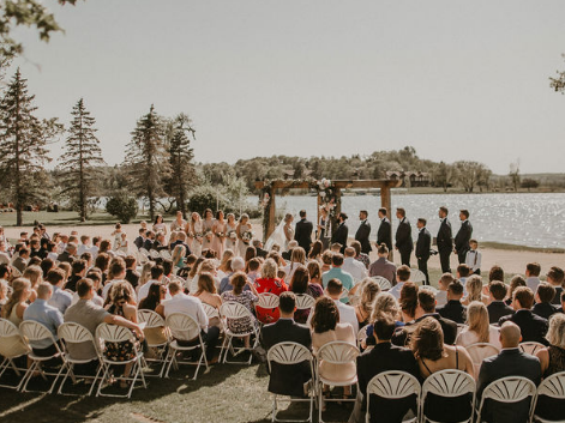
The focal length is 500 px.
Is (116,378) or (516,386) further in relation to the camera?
(116,378)

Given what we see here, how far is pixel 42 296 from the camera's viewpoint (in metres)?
6.99

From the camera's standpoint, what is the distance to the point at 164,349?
25.7 feet

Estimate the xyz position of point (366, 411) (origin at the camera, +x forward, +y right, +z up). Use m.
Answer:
(5.45, 0.90, -2.10)

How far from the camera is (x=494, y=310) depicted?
6432 millimetres

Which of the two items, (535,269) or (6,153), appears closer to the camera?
(535,269)

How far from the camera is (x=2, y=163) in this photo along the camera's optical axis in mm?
38156

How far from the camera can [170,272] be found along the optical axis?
8763 mm

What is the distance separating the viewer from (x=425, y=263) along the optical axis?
14215 millimetres

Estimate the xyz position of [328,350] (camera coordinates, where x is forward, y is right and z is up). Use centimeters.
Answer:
(568, 51, -153)

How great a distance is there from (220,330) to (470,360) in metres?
4.06

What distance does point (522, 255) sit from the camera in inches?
798

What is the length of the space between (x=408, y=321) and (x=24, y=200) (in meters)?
40.6

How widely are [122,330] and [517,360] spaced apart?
15.2 feet

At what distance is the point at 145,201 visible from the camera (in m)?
48.5

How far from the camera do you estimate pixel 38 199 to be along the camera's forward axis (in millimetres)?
40972

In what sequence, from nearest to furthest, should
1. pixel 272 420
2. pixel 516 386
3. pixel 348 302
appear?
pixel 516 386 < pixel 272 420 < pixel 348 302

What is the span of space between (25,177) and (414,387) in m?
39.5

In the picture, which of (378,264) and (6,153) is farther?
(6,153)

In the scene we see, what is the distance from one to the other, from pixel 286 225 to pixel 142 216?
108ft

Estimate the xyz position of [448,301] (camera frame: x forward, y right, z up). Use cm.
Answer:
(655, 216, -116)

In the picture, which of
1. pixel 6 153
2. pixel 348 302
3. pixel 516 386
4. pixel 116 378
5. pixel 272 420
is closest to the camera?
pixel 516 386

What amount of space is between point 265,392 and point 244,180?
33.3 m
